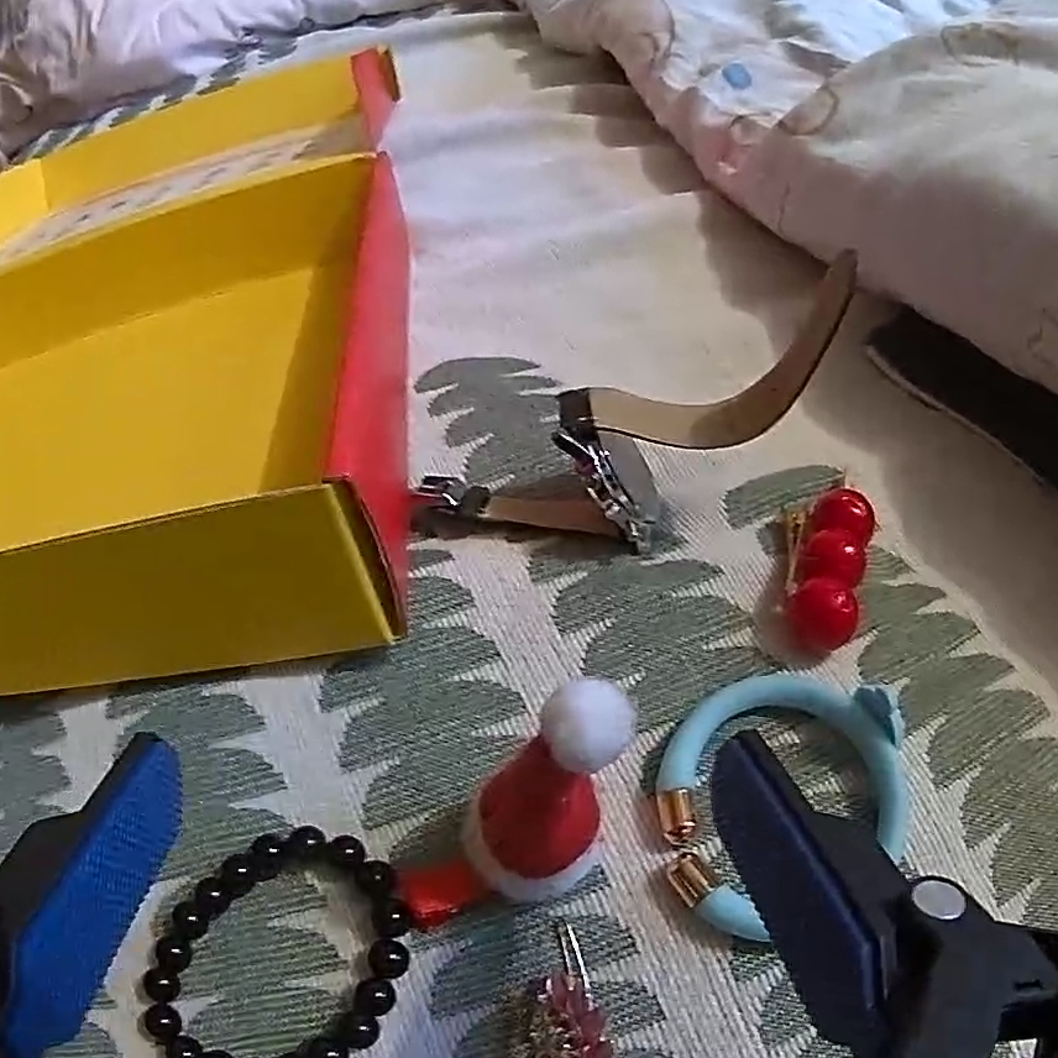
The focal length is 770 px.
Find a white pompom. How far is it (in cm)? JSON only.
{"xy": [586, 718], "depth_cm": 11.0}
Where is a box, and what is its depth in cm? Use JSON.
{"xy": [120, 439], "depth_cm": 29.2}
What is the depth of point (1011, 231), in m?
0.181
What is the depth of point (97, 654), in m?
0.191
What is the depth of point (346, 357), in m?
0.189
